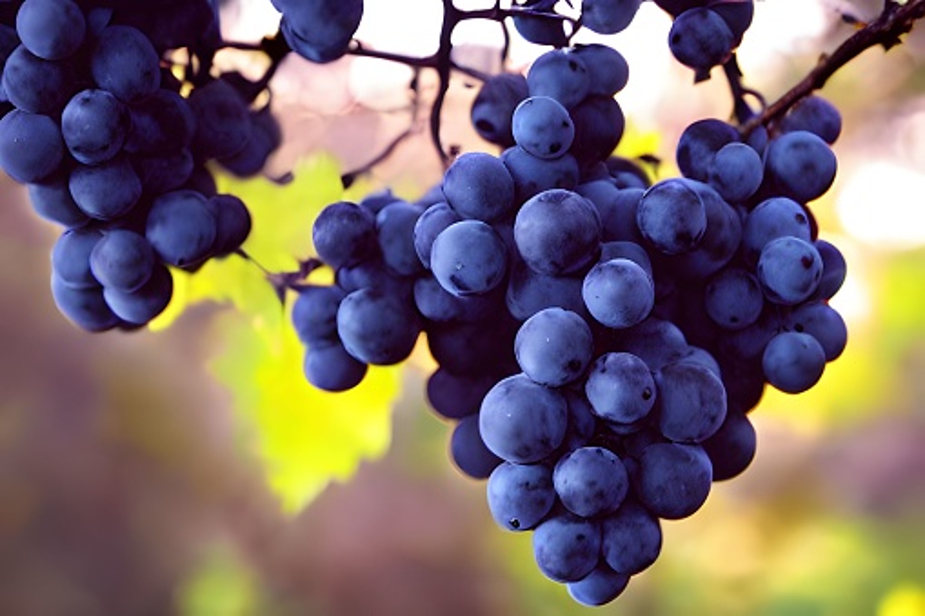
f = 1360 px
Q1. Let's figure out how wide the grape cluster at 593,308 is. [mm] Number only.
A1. 106

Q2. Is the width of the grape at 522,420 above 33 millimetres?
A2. no

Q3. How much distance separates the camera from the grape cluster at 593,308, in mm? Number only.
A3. 253

